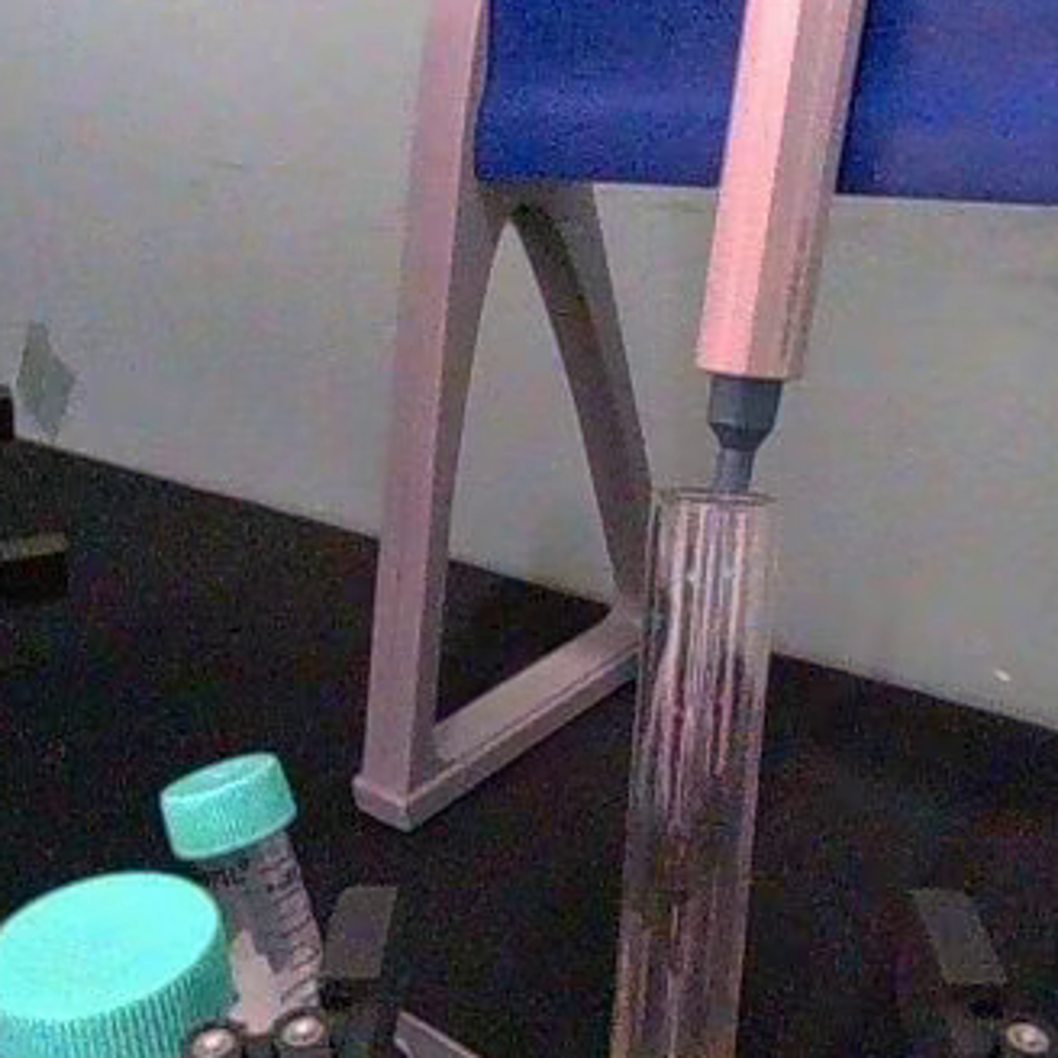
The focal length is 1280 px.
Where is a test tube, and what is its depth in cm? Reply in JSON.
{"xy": [708, 540], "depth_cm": 16.8}
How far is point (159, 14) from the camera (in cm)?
63.5
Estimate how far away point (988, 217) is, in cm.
41.8
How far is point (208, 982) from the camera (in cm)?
18.1
